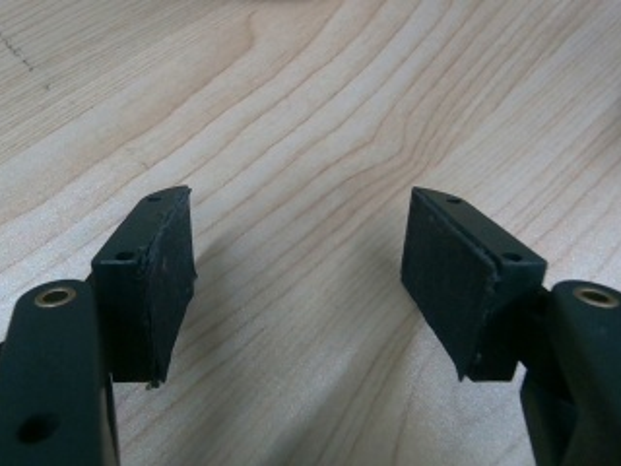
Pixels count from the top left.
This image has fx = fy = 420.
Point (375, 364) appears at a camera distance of 101 mm.
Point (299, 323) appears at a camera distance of 103 mm.
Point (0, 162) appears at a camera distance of 114 mm.
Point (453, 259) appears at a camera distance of 79 mm.
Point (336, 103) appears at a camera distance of 135 mm.
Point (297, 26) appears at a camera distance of 149 mm.
